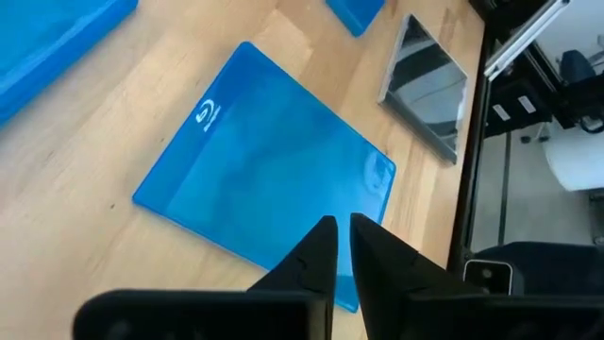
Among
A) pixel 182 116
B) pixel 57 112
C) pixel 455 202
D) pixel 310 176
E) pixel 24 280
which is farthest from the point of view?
pixel 455 202

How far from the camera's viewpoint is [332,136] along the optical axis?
252 millimetres

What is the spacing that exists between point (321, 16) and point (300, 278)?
0.944 ft

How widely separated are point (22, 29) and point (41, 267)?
118 mm

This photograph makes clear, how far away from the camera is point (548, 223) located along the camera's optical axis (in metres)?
2.587

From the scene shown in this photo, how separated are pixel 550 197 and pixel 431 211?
3.184 m

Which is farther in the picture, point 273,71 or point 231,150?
point 273,71

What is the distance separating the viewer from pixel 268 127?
220 millimetres

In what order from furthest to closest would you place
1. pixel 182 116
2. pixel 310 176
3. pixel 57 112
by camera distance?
1. pixel 310 176
2. pixel 182 116
3. pixel 57 112

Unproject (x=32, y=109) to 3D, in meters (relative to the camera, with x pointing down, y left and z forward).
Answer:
(-0.033, 0.140, 0.155)

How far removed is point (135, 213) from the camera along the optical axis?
17.1 centimetres

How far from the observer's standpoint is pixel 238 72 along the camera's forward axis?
0.218 metres

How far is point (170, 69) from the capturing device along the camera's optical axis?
0.655 ft

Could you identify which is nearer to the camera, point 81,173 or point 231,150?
point 81,173

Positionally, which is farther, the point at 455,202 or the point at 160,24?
the point at 455,202

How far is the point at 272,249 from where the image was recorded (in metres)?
0.206

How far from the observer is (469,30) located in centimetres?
47.3

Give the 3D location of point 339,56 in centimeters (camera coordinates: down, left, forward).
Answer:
(-11.3, -3.3, 29.4)

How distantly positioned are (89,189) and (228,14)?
16.0cm

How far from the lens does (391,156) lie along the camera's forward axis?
305 mm

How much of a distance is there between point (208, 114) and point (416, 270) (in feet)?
0.559

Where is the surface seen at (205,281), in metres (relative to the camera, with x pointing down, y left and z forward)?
(0.065, 0.060, 0.184)

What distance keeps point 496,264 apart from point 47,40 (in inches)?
14.95
